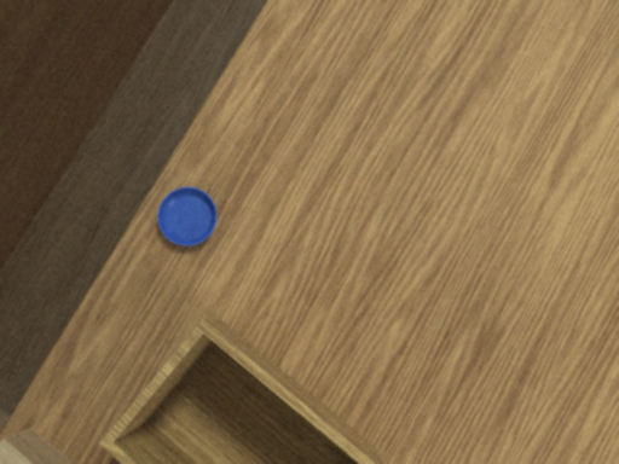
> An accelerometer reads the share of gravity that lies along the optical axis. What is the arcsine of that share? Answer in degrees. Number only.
83
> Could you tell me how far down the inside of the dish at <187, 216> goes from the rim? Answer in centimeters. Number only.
1
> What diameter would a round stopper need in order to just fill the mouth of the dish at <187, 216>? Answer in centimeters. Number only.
5
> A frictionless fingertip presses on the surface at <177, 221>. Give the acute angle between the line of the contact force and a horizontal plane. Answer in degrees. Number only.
90
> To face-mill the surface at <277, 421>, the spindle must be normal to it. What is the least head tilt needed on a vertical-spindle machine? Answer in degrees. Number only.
0
